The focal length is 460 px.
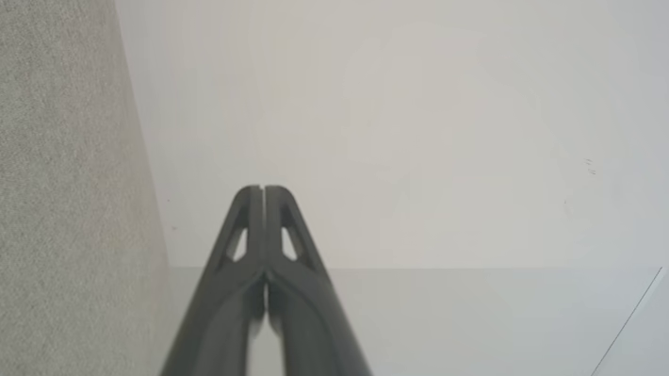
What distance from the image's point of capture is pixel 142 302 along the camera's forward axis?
1.358 feet

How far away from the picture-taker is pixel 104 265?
0.315m

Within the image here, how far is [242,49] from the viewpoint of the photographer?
0.582m

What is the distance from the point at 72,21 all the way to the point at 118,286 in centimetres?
19.9

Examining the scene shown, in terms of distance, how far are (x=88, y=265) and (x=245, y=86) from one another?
0.378 meters

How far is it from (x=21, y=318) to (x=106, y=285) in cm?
11.4

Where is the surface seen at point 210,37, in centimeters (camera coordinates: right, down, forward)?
(-16.0, -19.5, 57.2)

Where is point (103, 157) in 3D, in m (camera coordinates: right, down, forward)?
(-0.168, -0.021, 0.316)

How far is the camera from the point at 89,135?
288 mm

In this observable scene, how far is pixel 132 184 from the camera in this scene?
15.31 inches

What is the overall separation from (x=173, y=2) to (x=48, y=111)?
1.211 feet

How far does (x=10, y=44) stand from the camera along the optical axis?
19.5cm

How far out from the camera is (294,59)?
0.590m

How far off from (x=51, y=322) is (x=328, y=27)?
45.4cm

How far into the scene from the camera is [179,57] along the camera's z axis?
1.920ft

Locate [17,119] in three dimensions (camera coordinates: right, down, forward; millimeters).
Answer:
(-153, -33, 202)

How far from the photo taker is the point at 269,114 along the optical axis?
2.080 ft
